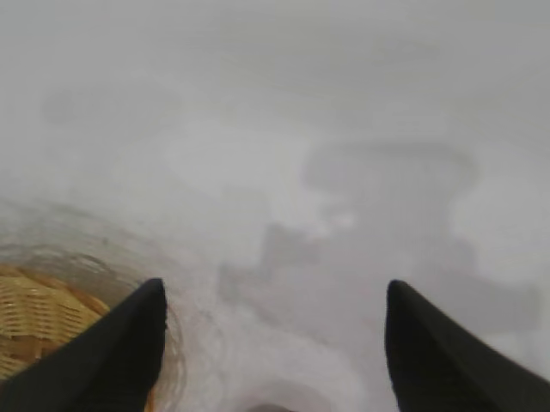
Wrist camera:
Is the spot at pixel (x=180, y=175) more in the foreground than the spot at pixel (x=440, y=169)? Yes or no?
No

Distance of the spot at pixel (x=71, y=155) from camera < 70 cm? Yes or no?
Yes

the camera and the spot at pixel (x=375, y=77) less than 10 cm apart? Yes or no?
No

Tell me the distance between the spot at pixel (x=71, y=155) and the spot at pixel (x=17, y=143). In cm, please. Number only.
4.4

